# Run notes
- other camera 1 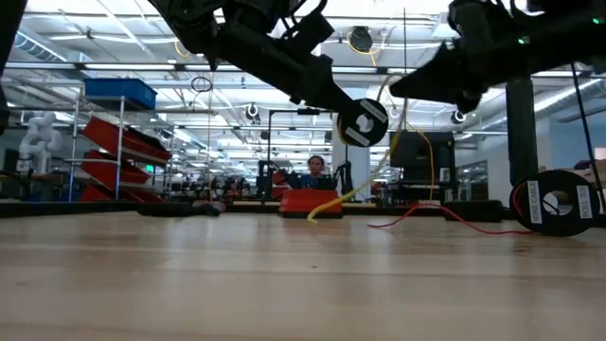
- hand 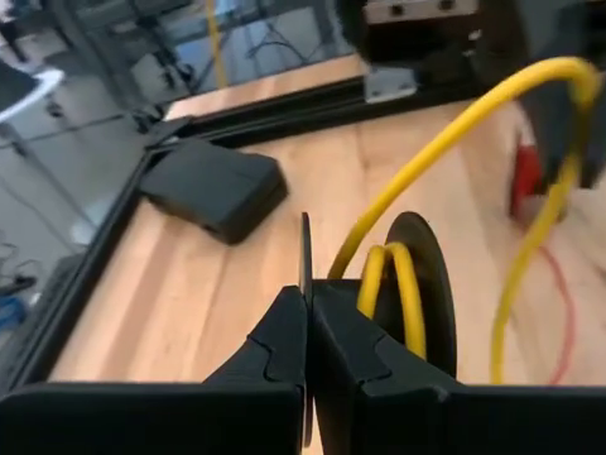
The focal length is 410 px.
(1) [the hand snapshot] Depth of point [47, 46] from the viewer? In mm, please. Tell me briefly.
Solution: About 3013 millimetres from the camera.
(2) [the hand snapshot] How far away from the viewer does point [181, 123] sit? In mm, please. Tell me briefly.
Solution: Close to 550 millimetres.
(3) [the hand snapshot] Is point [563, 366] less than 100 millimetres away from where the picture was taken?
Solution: no
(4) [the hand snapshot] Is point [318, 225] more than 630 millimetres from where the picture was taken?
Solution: no
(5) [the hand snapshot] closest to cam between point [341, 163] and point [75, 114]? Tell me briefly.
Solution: Looks like point [341, 163].
